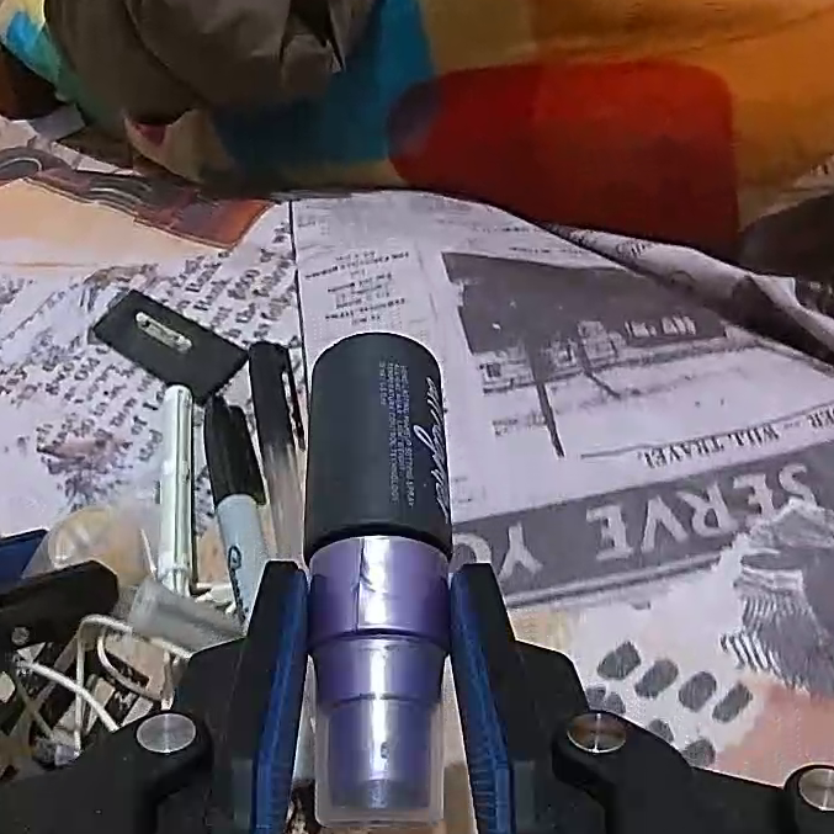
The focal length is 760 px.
1. Can you tell how far the small black rectangle @ (180, 351) is from the camera in millimetres?
273
2. Can you tell how far the purple bottle is from the camera in millimetres?
125
3. What is the Euclidean distance between the small black rectangle @ (180, 351) and the purple bottle @ (378, 479) in millimetres?
167
4. How far should the jaws open to grab the purple bottle in millimetres?
22
